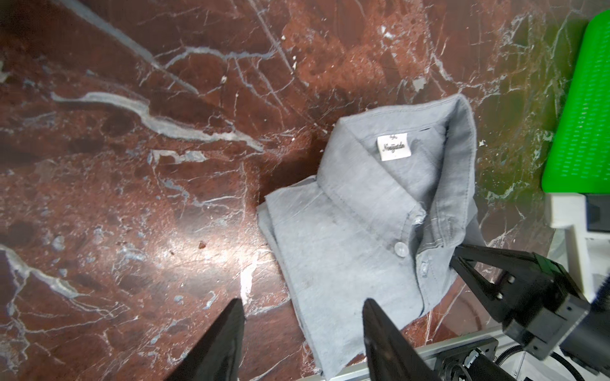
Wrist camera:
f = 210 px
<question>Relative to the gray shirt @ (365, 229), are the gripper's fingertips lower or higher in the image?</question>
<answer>Lower.</answer>
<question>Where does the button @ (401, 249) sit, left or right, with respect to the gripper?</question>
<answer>Right.</answer>
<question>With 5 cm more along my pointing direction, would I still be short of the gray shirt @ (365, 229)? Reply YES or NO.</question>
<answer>YES.</answer>
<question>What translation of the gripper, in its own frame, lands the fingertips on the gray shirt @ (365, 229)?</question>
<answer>Right: 5.8 cm; down: 3.1 cm; forward: 9.8 cm.</answer>
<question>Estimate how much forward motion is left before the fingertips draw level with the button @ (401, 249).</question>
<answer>About 9.7 cm.</answer>
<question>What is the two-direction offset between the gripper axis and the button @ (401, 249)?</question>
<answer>Right: 9.5 cm; down: 5.2 cm.</answer>
